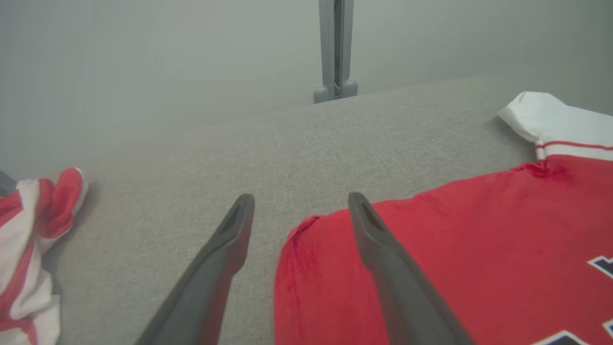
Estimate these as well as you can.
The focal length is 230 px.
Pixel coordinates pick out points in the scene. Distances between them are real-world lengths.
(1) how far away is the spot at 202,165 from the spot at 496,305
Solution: About 0.283 m apart.
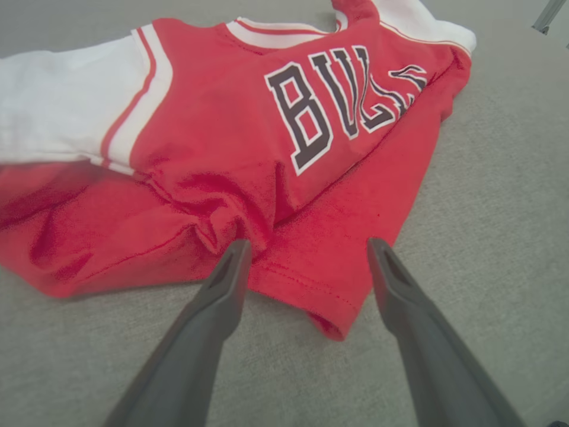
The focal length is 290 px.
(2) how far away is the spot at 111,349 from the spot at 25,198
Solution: About 0.076 m apart.
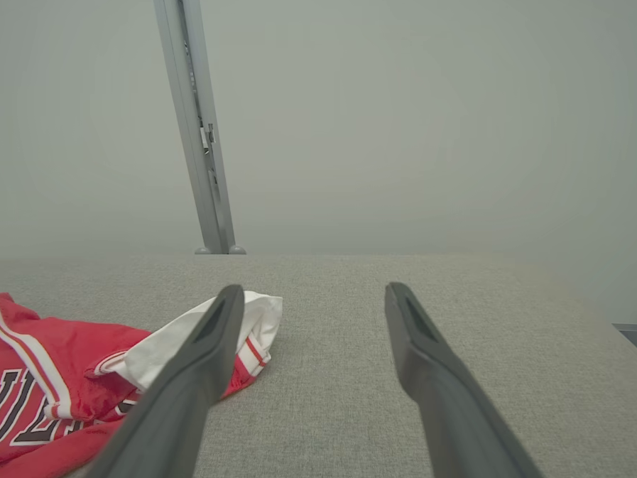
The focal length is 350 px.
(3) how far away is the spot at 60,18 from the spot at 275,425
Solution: About 0.776 m apart.
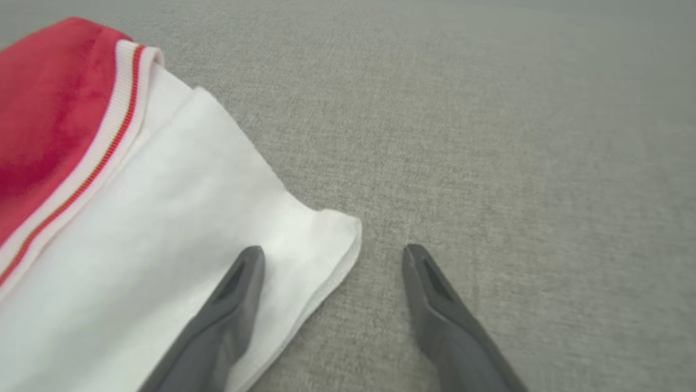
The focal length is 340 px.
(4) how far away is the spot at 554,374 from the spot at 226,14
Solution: About 0.254 m apart.
